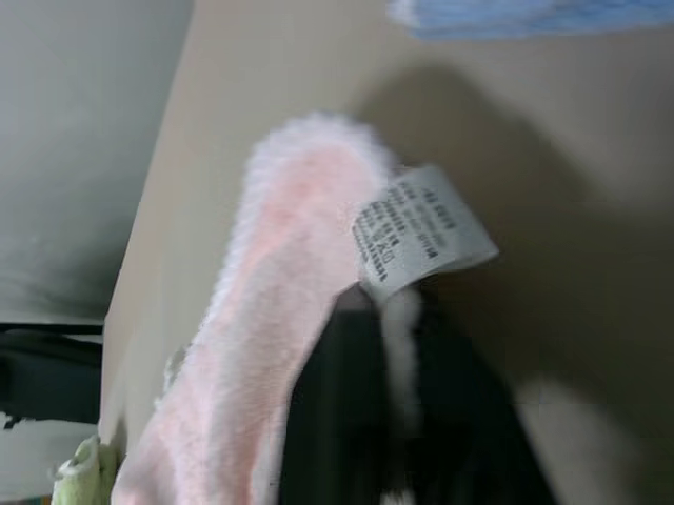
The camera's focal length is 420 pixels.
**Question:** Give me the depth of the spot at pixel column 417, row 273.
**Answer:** The camera is 7.3 centimeters from the spot at pixel column 417, row 273.

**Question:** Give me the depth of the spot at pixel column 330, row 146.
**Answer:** The camera is 11.0 centimeters from the spot at pixel column 330, row 146.

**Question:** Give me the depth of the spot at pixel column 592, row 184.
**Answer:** The camera is 8.1 centimeters from the spot at pixel column 592, row 184.

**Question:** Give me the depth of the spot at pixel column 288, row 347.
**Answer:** The camera is 10.9 centimeters from the spot at pixel column 288, row 347.

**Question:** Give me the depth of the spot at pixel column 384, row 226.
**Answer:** The camera is 8.2 centimeters from the spot at pixel column 384, row 226.

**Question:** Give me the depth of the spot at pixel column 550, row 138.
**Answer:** The camera is 8.7 centimeters from the spot at pixel column 550, row 138.

